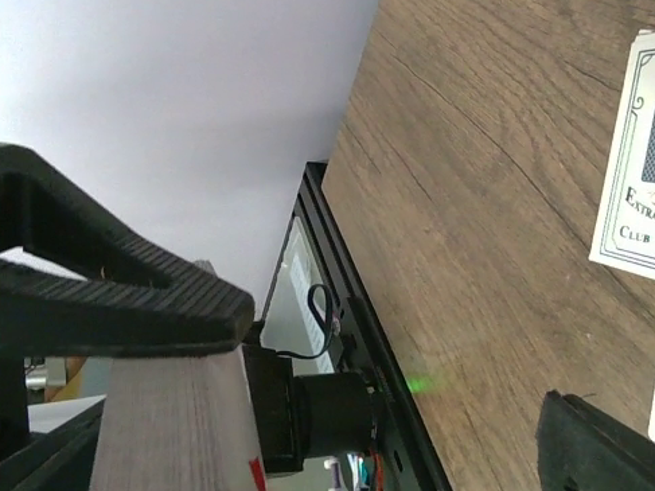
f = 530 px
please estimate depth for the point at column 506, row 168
296 mm

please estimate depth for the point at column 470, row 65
330 mm

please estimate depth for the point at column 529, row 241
277 mm

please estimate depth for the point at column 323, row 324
504 mm

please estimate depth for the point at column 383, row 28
445 mm

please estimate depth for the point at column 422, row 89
382 mm

